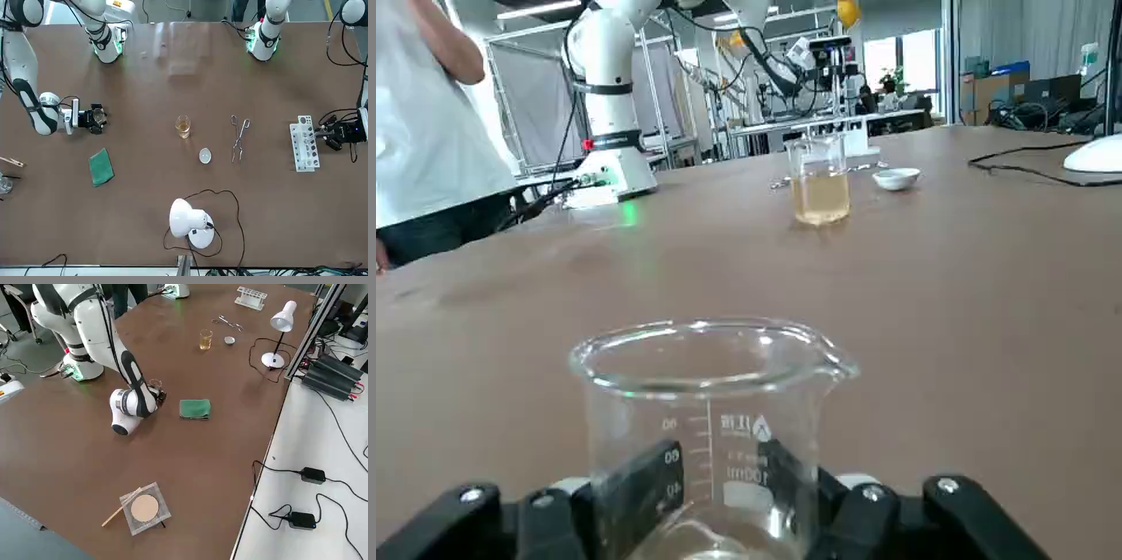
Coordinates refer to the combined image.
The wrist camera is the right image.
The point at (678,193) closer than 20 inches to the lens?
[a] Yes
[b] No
[b]
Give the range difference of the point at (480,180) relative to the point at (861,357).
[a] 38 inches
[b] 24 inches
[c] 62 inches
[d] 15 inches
[a]
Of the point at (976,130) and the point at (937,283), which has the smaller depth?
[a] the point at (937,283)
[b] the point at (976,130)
[a]
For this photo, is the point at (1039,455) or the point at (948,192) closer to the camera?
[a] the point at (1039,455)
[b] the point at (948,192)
[a]
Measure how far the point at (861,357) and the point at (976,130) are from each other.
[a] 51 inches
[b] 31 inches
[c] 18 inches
[a]
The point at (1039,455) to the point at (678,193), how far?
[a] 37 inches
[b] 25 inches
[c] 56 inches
[a]
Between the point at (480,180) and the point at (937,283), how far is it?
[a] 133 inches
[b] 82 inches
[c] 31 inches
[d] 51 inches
[d]
